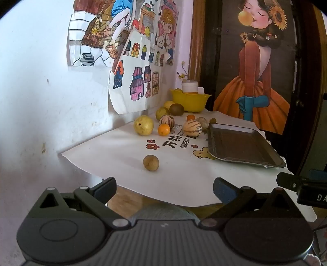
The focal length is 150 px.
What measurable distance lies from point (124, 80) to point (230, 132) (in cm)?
39.5

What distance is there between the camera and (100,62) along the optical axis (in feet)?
0.97

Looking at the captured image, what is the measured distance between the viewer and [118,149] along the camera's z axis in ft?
1.02

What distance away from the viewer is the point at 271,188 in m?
0.23

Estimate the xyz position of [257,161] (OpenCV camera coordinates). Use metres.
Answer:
(0.206, 0.045, 0.288)

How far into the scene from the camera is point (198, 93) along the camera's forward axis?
2.363 feet

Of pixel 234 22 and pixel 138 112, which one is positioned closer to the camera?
pixel 138 112

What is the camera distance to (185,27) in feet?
2.33

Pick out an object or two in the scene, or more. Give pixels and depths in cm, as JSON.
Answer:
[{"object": "empty dark metal tray", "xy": [243, 145], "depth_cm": 40.1}, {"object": "white cloth-covered table", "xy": [176, 180], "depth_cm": 23.9}, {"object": "yellow bowl", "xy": [189, 100], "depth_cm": 68.4}, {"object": "small brown round fruit", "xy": [150, 162], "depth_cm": 24.5}, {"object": "yellow pear-like fruit", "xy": [143, 125], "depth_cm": 37.0}]

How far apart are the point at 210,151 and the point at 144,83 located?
332mm

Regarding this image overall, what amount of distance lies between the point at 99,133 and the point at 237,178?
0.34 meters

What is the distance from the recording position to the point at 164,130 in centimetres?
40.5

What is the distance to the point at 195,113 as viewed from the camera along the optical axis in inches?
29.14

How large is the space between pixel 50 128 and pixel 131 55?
0.991 feet

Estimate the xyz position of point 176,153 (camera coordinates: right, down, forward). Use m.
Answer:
(0.027, 0.025, 0.329)

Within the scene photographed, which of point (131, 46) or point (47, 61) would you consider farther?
point (131, 46)

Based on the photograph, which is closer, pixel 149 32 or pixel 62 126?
pixel 62 126

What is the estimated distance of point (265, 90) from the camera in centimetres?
84.4
